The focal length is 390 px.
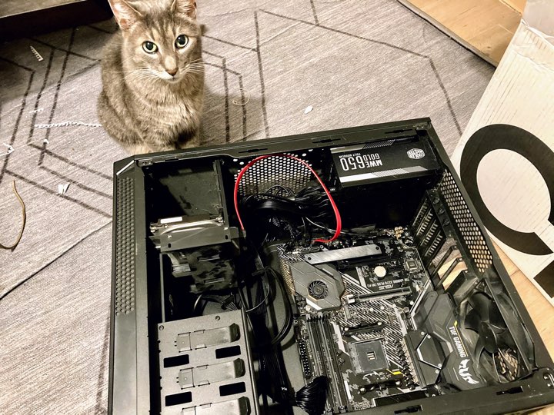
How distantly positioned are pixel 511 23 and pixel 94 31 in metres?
1.69

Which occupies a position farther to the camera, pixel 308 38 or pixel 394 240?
pixel 308 38

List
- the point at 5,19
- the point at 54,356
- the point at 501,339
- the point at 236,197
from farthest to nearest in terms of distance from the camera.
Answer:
1. the point at 5,19
2. the point at 54,356
3. the point at 236,197
4. the point at 501,339

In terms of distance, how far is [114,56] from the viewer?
3.51ft

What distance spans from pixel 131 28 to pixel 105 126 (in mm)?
391

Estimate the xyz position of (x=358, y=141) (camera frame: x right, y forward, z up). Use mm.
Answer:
(161, 766, 132)

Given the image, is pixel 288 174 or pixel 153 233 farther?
pixel 288 174

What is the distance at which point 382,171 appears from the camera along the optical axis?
0.76 m

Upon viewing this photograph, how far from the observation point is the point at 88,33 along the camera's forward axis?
61.9 inches

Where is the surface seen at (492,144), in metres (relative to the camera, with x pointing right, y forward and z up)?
(0.56, 1.00, 0.16)

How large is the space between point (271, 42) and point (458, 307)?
1.21 m

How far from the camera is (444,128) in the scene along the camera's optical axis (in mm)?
1332

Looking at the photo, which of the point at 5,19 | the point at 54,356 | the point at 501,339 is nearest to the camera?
the point at 501,339

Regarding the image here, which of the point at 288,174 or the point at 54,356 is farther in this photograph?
the point at 54,356

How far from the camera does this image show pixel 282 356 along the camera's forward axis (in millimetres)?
768

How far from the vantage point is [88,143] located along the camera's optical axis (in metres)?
1.30

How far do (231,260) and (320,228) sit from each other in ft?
0.83

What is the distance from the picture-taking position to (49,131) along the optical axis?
1.34 metres

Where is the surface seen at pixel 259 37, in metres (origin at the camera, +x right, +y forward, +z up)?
(-0.07, 1.54, 0.68)

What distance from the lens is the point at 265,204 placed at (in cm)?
81

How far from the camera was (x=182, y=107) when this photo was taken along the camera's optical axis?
1032 mm

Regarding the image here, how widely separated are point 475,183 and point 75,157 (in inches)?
48.8

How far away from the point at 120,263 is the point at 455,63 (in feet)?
4.64
